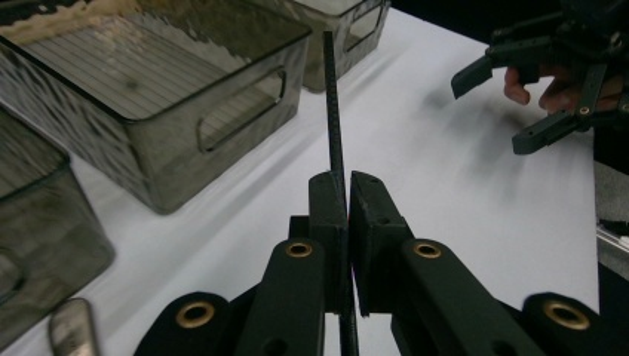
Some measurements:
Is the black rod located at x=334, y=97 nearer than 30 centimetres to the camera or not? Yes.
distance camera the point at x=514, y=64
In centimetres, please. 28.5 centimetres.
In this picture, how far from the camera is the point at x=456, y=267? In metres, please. 0.065 metres.
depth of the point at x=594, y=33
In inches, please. 9.5 inches.
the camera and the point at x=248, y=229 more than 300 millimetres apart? No.
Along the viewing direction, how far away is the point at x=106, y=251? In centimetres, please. 16.6 centimetres.
